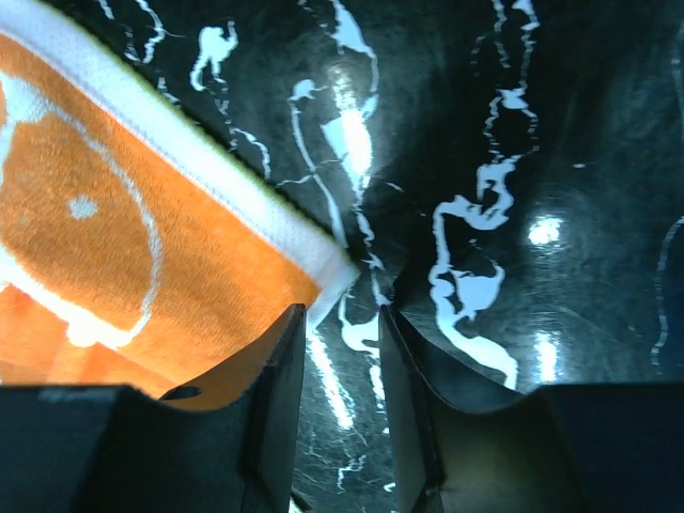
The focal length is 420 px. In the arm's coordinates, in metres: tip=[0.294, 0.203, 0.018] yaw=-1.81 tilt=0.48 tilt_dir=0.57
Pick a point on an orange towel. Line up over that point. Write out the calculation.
Orange towel: at (153, 257)
Where the gripper would land: (350, 300)
Offset right in the picture ≈ -0.069 m
Offset up in the picture ≈ 0.017 m
Picture right, in the arm's axes = (cos(yaw), sin(yaw)) = (cos(-1.81), sin(-1.81)) = (-0.237, -0.972)
Picture up, in the arm's axes = (-sin(yaw), cos(yaw)) = (0.972, -0.237)
Move = offset right × picture right + offset up × picture up = -0.069 × (-0.237, -0.972) + 0.017 × (0.972, -0.237) = (0.033, 0.063) m
New position = tip + move = (0.294, 0.203) + (0.033, 0.063) = (0.327, 0.266) m
Distance to move = √(0.033² + 0.063²) = 0.071 m
Already lined up (within 0.02 m)? 0.071 ≥ 0.02, so no
